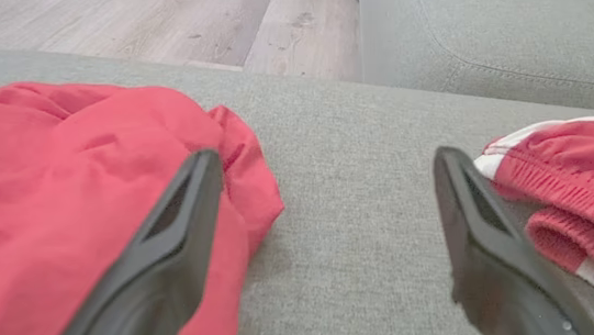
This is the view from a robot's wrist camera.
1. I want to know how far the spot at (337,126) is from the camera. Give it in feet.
1.1
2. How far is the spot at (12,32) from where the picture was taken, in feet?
4.2
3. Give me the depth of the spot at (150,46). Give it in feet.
4.2
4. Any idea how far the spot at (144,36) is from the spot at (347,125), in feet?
3.7
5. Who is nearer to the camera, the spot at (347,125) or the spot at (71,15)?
spot at (347,125)
